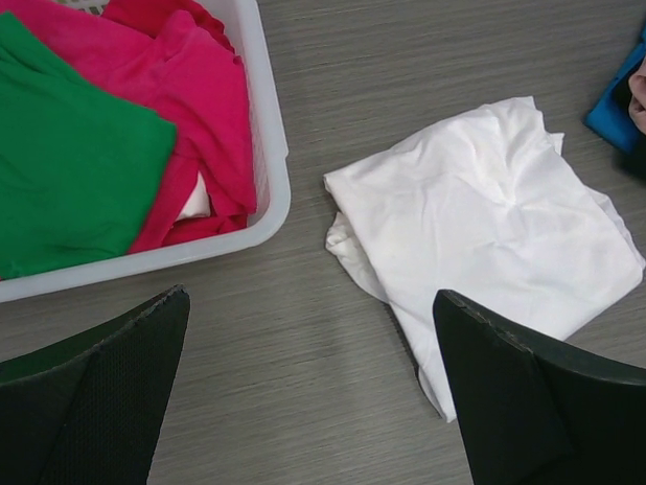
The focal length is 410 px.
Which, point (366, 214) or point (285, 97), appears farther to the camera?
point (285, 97)

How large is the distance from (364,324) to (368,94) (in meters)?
0.236

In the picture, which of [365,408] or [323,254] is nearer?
[365,408]

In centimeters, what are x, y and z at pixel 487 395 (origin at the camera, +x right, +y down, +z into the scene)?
(4.2, 3.9, 10.4)

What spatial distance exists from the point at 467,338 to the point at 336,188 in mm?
263

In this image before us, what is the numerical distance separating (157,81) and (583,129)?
0.413 meters

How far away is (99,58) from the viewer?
33.3 cm

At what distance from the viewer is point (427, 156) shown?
14.73 inches

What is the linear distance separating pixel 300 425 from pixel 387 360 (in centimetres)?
9.3

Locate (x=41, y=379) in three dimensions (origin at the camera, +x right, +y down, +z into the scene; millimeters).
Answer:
(-48, 23, 69)

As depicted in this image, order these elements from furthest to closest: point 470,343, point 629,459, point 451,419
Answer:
point 451,419
point 470,343
point 629,459

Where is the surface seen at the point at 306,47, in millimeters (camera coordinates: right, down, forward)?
(-17, -210, 441)

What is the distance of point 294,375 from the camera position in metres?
0.357

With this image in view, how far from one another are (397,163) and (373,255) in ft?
0.304

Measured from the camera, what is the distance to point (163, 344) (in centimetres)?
12.3

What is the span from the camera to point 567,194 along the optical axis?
1.197 feet

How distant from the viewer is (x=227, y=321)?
36.7 centimetres

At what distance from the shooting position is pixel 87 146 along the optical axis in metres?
0.287

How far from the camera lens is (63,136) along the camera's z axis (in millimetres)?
285

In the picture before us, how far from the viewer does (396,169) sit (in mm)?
370

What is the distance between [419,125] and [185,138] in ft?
0.764

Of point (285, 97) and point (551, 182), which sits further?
point (285, 97)

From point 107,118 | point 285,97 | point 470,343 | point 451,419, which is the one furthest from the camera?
point 285,97
